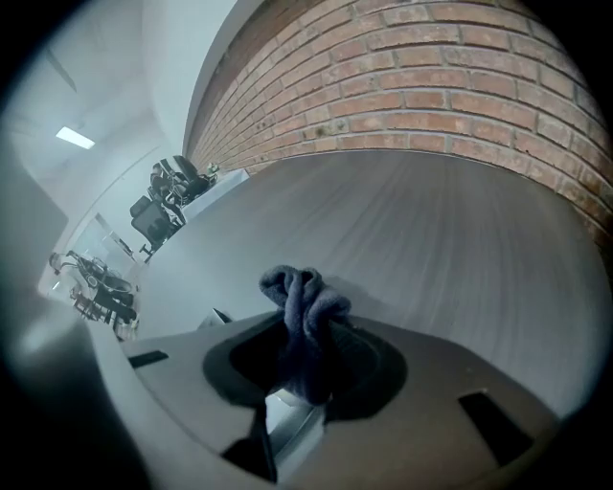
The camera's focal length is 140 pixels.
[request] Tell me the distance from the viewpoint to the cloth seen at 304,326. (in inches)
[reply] 4
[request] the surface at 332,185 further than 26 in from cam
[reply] nope
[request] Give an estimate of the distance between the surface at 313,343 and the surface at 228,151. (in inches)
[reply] 57
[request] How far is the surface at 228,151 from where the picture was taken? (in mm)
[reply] 1052
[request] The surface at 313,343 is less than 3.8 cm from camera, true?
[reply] nope
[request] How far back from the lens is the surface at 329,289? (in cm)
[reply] 10
